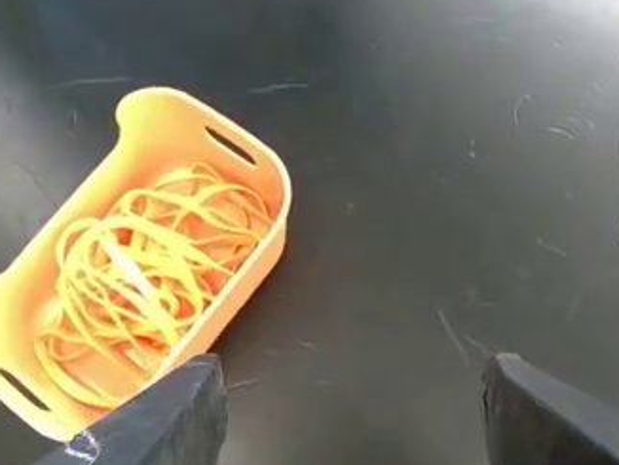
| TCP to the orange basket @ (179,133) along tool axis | 22.8 cm |
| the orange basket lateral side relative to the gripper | Left |
